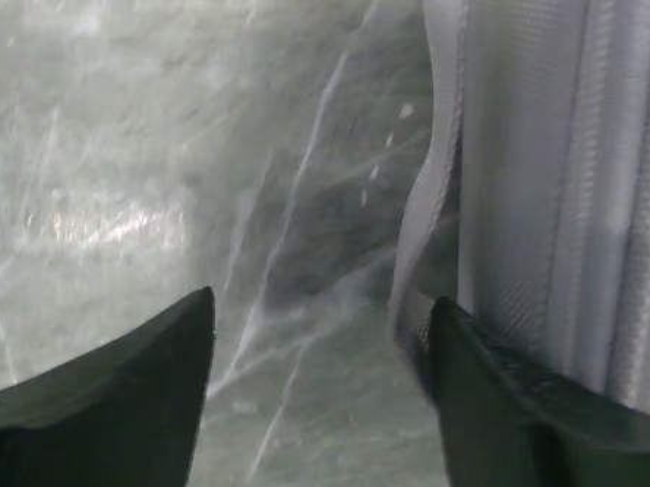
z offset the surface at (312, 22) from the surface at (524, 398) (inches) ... 3.1
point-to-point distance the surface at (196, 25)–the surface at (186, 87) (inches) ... 0.7
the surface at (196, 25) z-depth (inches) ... 6.3
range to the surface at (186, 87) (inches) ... 6.5
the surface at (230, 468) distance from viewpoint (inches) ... 8.2
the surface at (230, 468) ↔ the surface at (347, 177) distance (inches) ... 4.5
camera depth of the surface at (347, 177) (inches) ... 6.9
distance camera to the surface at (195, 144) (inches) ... 6.7
